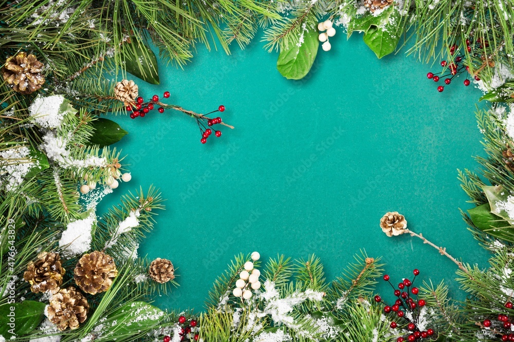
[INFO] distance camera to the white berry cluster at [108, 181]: 64.3 cm.
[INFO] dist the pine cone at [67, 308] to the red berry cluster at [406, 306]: 41.7 cm.
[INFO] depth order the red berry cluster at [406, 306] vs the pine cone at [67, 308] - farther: The red berry cluster.
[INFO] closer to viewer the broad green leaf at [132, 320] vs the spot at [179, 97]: The broad green leaf at [132, 320].
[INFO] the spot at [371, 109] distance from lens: 70.7 cm.
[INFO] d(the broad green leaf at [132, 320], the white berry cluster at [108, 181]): 17.0 cm.
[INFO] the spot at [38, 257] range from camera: 58.9 cm.
